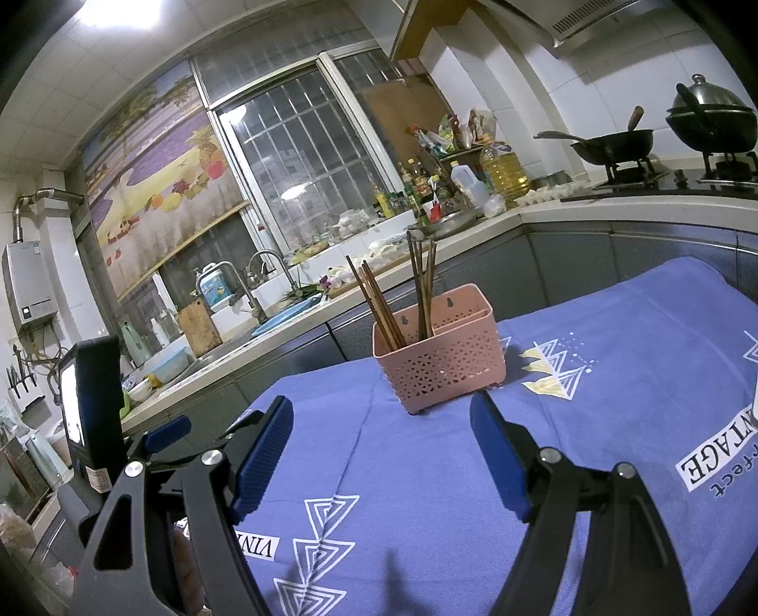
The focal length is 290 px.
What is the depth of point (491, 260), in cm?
91.5
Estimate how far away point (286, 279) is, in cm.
134.4
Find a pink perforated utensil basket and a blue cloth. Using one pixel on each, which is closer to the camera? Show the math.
Pink perforated utensil basket: pixel (462, 360), depth ≈ 36.7 cm
Blue cloth: pixel (385, 514), depth ≈ 26.7 cm
Compare the depths: 26.7 < 36.7
Answer: blue cloth
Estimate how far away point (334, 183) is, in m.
1.496
